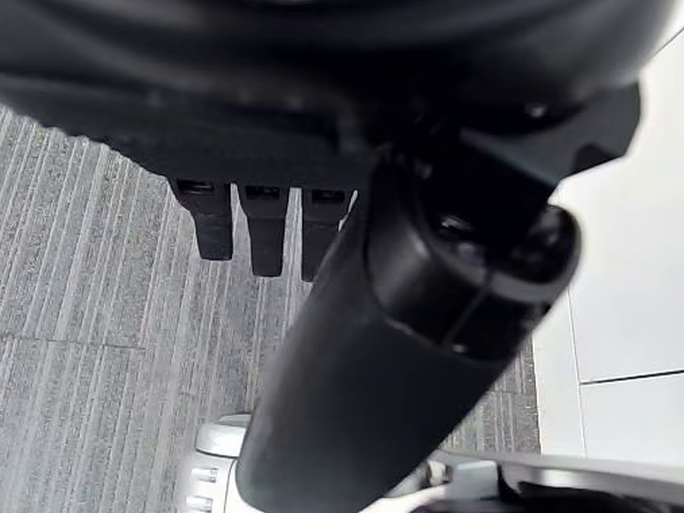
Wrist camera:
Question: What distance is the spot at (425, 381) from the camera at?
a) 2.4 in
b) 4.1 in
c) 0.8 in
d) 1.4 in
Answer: a

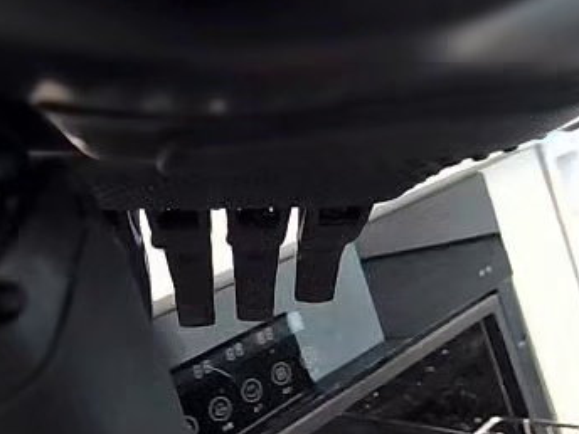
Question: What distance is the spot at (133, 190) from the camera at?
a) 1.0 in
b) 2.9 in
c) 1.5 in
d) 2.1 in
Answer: b

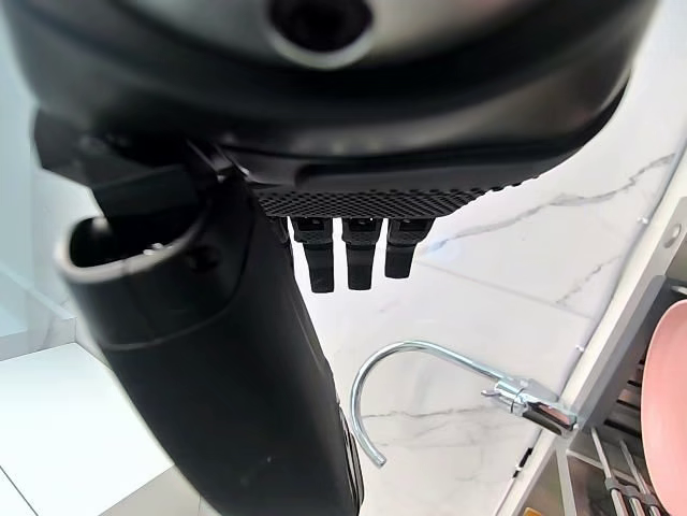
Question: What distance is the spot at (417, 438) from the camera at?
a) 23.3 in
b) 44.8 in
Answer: a

